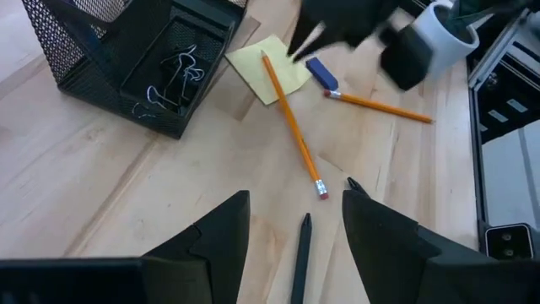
From this vantage point, how far off is the black pen at pixel (300,262) in cm? Just the number.
=> 23.2
From this vantage point, how far off is the spot at (491,52) in cm? Just the number.
=> 48.9
From this vantage point, how far off is the spot at (207,83) in cm? Just the number.
=> 27.6
From this vantage point, how far off is the spot at (306,160) in cm? Just the number.
=> 28.2
From this vantage point, how far off is the spot at (324,201) in cm? Just the number.
=> 27.3
From this vantage point, how far off is the spot at (503,115) in cm? Just the number.
=> 61.2
